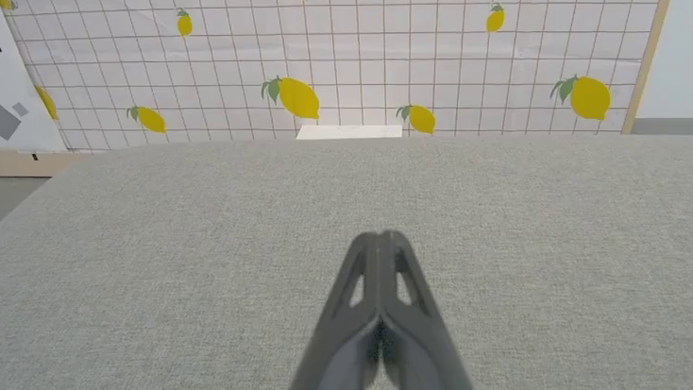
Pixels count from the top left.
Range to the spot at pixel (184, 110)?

103.0 cm

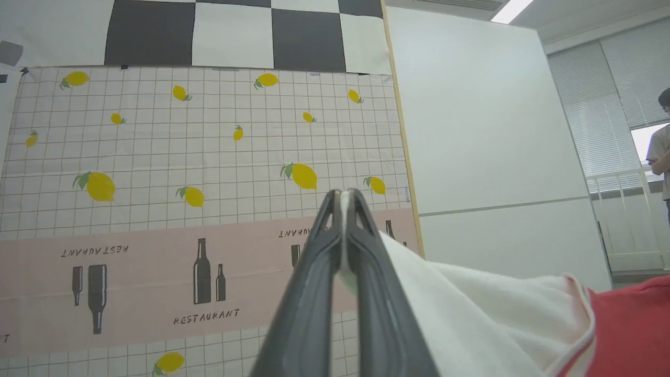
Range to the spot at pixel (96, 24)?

77.0 cm

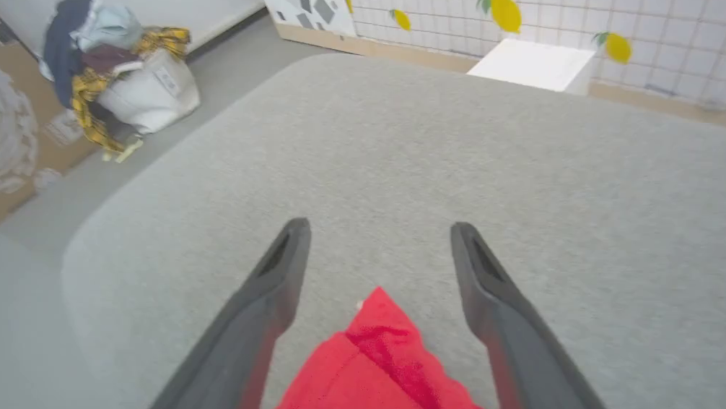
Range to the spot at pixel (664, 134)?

29.8 cm

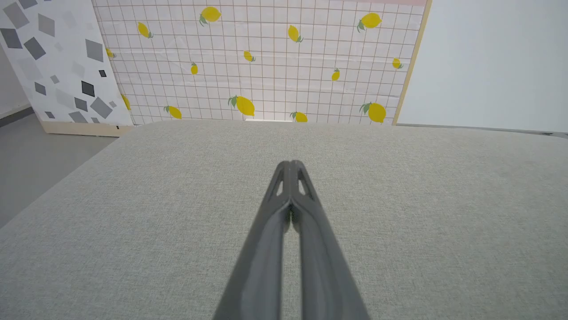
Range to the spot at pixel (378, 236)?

22.3 cm

